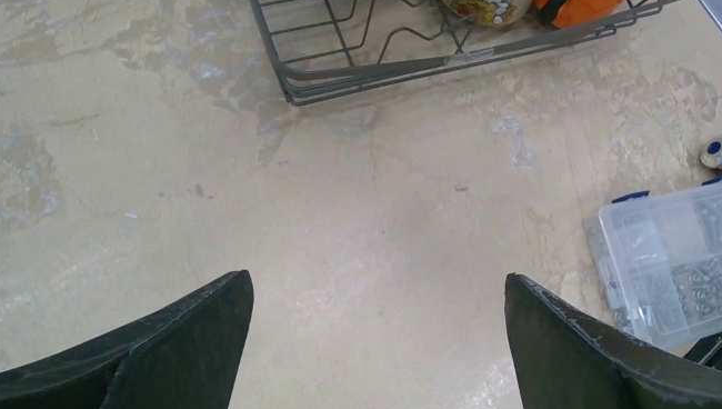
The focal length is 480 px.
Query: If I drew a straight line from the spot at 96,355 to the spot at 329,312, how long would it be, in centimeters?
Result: around 31.3cm
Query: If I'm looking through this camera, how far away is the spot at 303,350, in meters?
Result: around 0.383m
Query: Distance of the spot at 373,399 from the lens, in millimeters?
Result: around 382mm
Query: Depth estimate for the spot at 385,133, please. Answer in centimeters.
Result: around 44.3cm
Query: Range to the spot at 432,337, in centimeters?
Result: around 40.3cm
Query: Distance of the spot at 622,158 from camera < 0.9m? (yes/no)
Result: yes
